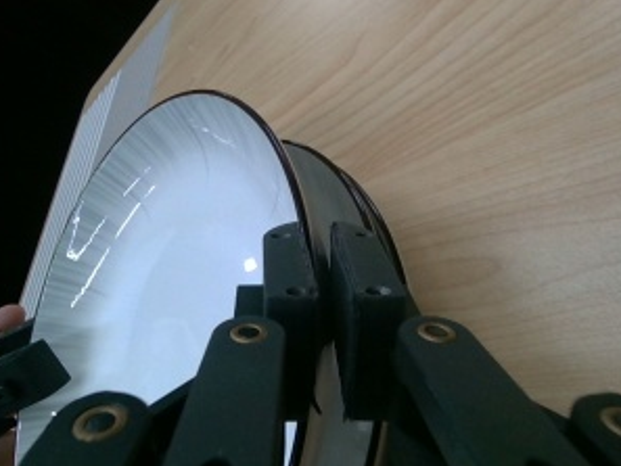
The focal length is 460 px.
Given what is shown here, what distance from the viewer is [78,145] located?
0.66 meters

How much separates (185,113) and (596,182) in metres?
0.14

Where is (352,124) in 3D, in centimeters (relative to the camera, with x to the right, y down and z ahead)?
(1.8, -4.9, 20.6)

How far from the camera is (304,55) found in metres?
0.26

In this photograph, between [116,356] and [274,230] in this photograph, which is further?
[116,356]

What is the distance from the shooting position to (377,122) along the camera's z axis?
0.20m

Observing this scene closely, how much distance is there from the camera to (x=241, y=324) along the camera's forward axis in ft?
0.23

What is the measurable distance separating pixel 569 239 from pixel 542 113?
4.2cm

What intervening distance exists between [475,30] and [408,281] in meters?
0.10

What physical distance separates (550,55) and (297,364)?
13.0cm

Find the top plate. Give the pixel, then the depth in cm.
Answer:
(172, 274), 19.7 cm

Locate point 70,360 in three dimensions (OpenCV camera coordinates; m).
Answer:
(-0.110, 0.058, 0.200)

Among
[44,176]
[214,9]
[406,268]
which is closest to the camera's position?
[406,268]

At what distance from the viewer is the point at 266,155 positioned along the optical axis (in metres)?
0.15

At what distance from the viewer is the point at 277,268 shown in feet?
0.27

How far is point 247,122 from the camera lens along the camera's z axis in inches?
5.79

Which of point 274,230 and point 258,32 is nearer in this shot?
point 274,230

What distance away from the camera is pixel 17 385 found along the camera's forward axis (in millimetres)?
184
